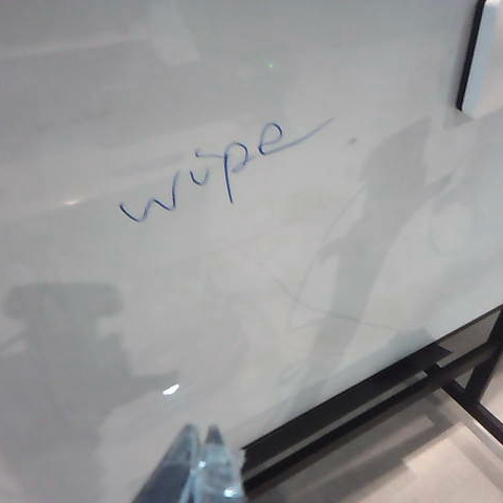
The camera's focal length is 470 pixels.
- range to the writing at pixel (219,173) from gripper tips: 347 millimetres.
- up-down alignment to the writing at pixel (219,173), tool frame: 64 millimetres down.
